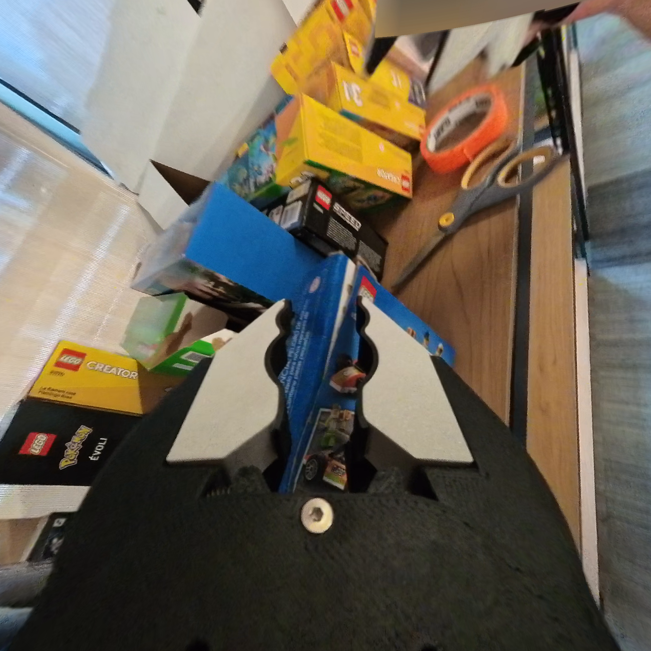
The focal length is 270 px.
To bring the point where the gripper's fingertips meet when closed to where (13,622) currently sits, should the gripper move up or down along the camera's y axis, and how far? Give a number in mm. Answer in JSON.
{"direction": "down", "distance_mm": 174}

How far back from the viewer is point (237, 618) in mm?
39

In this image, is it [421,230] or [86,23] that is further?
[86,23]

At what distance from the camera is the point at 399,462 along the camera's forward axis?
0.212ft

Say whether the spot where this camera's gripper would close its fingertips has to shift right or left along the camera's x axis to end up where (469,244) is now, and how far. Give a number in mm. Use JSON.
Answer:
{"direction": "right", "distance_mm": 154}

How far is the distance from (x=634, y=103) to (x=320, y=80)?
6.386ft

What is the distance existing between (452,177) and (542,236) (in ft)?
1.90

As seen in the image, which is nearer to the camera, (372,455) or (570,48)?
(372,455)

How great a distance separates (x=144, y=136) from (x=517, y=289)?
22.61 inches

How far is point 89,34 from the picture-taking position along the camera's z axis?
546 millimetres

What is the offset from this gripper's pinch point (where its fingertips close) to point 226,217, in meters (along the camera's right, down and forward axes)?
(-0.085, -0.079, 0.085)

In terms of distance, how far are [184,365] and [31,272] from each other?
45.3 centimetres

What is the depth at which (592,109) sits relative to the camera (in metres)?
1.42

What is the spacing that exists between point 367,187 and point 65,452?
17.11 inches

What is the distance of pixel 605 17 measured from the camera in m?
1.56

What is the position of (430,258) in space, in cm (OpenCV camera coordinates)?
(12.3, -7.9, 31.9)

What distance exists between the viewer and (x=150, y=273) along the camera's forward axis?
307mm

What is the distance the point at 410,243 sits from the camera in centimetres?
35.1

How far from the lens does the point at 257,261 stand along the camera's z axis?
0.26 meters

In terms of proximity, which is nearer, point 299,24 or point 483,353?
point 483,353

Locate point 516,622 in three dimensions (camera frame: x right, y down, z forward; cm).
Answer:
(2.7, 4.2, 3.9)

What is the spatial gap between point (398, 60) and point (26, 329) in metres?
0.72

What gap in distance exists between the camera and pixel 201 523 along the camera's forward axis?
0.162 feet

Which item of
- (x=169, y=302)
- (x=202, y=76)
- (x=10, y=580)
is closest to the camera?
(x=10, y=580)

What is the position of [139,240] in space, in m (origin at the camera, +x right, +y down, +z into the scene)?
(-0.399, -0.182, 0.585)

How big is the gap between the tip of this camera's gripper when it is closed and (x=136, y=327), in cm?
37.6

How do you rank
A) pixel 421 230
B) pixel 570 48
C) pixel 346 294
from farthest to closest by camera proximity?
pixel 570 48
pixel 421 230
pixel 346 294
